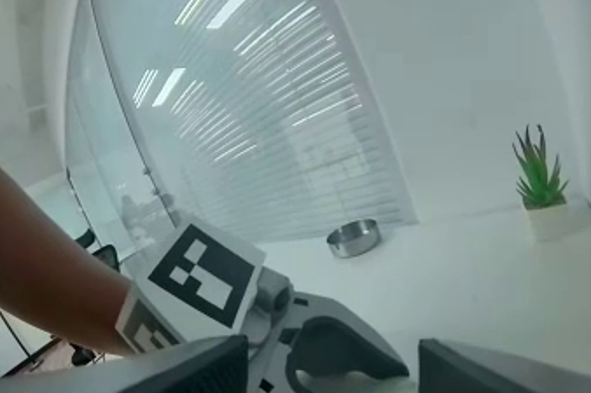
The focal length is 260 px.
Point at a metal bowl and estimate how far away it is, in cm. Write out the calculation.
Location: (364, 240)
Edge pixels: (331, 248), (378, 229)
Apparent span = √((378 - 331)² + (248 - 229)²) = 51 px
Physical span ≈ 9.6 cm
Distance from the camera = focal length × physical span / apparent span = 260 × 9.6 / 51 = 48.9 cm
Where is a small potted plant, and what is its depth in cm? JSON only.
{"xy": [539, 187], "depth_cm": 27.0}
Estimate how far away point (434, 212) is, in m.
0.468
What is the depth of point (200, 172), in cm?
85.3
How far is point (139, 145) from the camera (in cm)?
103.3
